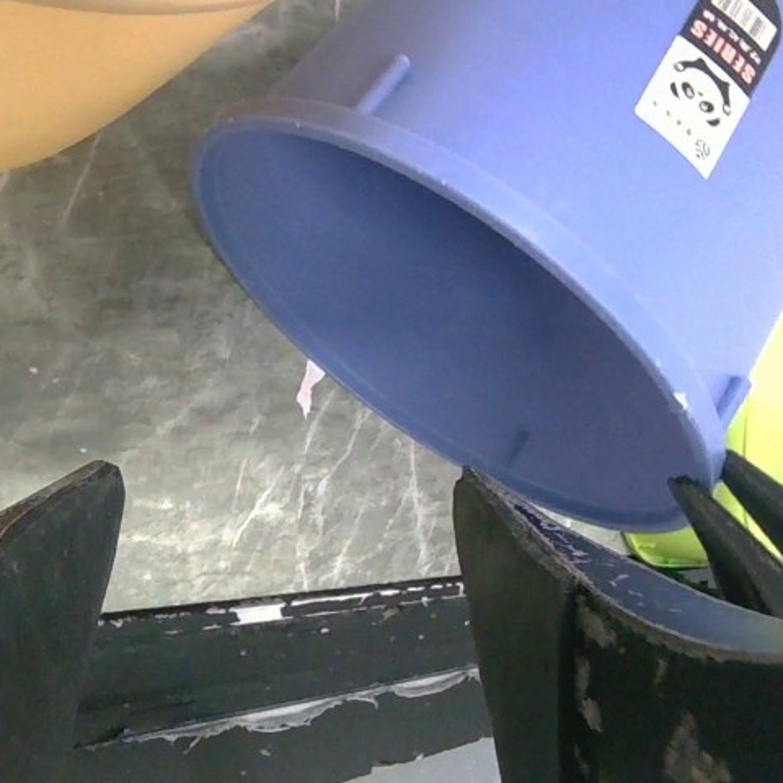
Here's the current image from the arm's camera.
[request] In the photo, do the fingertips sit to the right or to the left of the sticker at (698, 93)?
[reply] left
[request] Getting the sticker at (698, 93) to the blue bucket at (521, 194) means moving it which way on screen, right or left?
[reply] left
